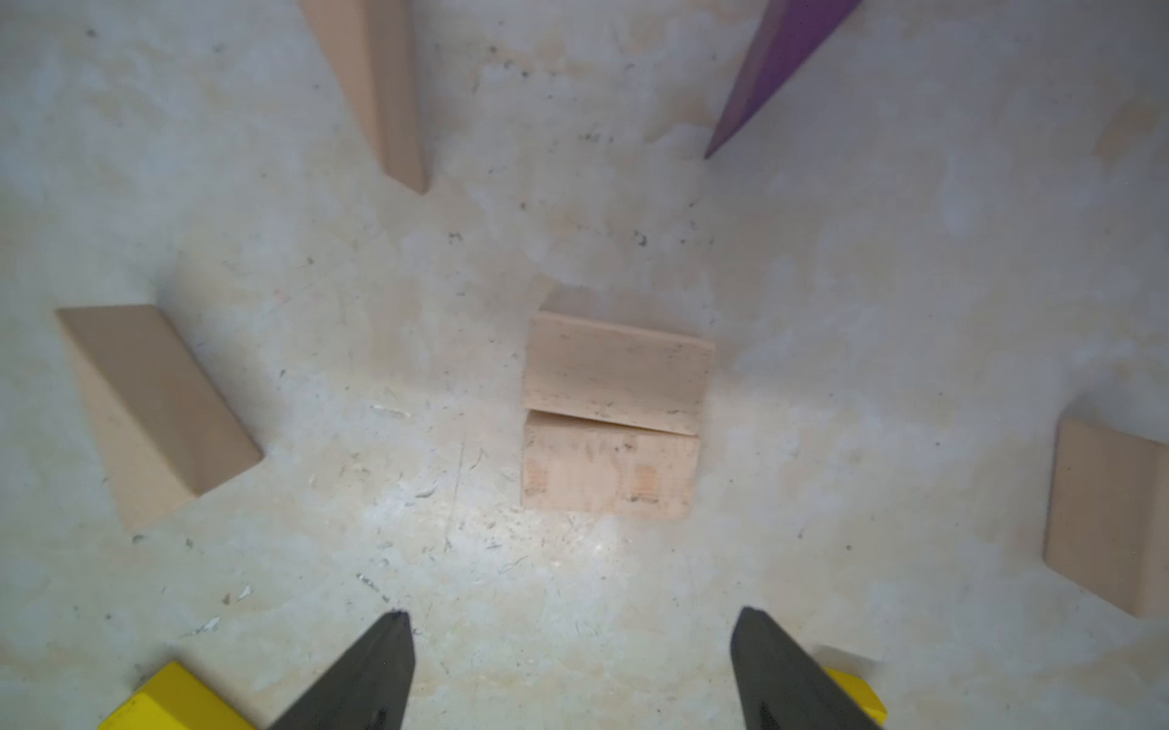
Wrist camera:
What's the grasp width for the tan rectangular block at [603, 371]? In mm, please.
Answer: approx. 29 millimetres
From end to end, how long is the tan rectangular block at [603, 371]? In mm, please.
Answer: approx. 57 millimetres
What's the distance to the tan rectangular block at [603, 371] from the camera position? In mm, please.
Answer: approx. 128 millimetres
